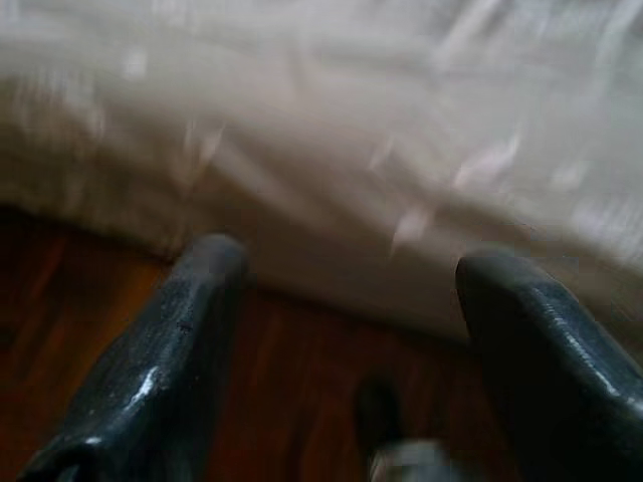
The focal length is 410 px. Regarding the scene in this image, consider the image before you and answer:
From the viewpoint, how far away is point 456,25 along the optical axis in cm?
34.7

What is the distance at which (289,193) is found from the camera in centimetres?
33.6

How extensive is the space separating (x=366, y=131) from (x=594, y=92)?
192 millimetres

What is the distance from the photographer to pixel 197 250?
8.5 centimetres

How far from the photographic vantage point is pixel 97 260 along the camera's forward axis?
87.2cm

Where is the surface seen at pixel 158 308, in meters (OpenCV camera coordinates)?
(-0.027, 0.011, 0.065)

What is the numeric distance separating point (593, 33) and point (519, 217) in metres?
0.18

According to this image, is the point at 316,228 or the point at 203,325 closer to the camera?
the point at 203,325

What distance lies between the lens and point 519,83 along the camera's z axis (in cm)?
33.1

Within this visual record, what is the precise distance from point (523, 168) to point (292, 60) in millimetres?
208

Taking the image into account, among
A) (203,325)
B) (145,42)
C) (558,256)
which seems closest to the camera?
(203,325)

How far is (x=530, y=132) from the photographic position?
0.32 metres

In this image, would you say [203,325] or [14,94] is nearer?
[203,325]

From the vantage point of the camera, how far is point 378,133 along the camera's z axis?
0.32m

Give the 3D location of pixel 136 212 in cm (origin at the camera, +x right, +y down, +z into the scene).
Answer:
(-21.5, -3.2, 46.0)

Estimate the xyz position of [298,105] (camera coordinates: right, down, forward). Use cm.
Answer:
(-2.0, -11.0, 32.9)

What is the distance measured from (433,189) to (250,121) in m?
0.16

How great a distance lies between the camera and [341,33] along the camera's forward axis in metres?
0.35

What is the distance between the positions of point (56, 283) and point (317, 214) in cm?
79.2

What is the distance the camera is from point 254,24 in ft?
1.15

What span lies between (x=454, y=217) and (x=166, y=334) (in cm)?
28.6

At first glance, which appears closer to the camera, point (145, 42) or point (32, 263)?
point (145, 42)

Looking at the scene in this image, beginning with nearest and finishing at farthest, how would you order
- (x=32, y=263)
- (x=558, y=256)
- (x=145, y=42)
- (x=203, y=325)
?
(x=203, y=325) < (x=558, y=256) < (x=145, y=42) < (x=32, y=263)
